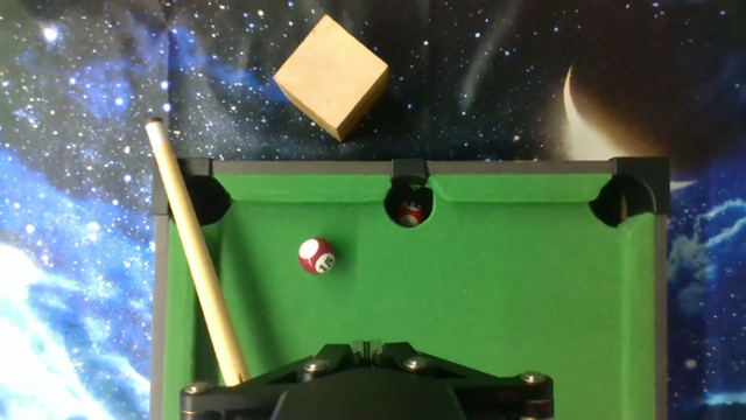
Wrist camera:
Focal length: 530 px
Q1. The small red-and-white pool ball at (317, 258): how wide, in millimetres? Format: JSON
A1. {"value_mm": 24}

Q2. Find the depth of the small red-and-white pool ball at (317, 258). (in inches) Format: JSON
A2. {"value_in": 13.4}

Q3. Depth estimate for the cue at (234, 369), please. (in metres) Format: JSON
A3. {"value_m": 0.325}

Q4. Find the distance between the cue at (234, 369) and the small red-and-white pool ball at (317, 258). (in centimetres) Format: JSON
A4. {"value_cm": 8.4}

